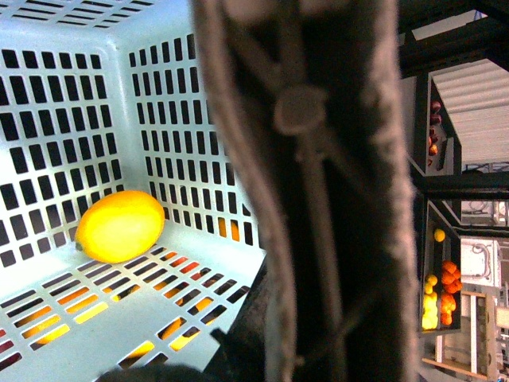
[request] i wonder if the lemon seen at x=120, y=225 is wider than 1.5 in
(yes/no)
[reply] yes
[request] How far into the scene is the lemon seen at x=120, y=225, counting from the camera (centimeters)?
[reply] approx. 29.1 cm
